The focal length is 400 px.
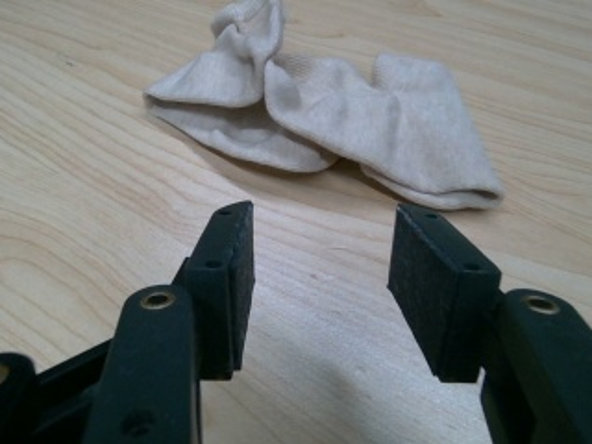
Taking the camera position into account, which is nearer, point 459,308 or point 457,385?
point 459,308

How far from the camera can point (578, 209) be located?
17.9cm

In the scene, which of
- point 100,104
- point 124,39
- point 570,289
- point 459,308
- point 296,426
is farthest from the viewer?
point 124,39

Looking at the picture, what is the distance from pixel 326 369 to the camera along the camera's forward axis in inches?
5.20

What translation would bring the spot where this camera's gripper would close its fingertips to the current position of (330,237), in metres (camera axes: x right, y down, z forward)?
(0.007, 0.000, 0.051)

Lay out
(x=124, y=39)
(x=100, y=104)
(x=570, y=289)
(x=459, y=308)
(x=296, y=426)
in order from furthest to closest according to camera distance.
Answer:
(x=124, y=39) → (x=100, y=104) → (x=570, y=289) → (x=296, y=426) → (x=459, y=308)

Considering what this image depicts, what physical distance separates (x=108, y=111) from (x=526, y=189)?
0.21 meters

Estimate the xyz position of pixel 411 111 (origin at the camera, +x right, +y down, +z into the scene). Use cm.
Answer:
(5.3, -5.1, 18.6)

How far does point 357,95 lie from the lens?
0.19 metres

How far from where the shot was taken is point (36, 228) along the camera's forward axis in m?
0.16

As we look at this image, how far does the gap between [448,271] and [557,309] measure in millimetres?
18

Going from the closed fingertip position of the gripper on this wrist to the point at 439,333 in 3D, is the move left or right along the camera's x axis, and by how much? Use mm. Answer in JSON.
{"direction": "right", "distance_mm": 21}

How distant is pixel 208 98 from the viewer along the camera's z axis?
0.18 m

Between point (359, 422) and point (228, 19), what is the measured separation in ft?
0.61

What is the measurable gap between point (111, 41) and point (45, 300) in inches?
6.94

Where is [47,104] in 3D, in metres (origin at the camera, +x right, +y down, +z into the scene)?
(-0.131, -0.062, 0.208)

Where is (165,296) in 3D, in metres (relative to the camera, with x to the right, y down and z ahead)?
(-0.023, 0.013, 0.071)

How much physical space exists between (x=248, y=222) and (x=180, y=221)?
2.91 inches

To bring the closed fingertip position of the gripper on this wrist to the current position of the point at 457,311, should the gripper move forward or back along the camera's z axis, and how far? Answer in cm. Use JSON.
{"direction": "back", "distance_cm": 3.8}

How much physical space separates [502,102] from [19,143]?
25.2cm

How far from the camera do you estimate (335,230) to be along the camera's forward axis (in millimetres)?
166

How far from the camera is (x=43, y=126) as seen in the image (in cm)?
19.8

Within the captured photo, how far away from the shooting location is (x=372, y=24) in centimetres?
27.0

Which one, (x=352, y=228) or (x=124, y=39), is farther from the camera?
(x=124, y=39)

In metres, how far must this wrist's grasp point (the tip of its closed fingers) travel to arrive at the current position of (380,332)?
0.05

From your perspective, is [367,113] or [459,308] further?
[367,113]

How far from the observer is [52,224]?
6.39 inches
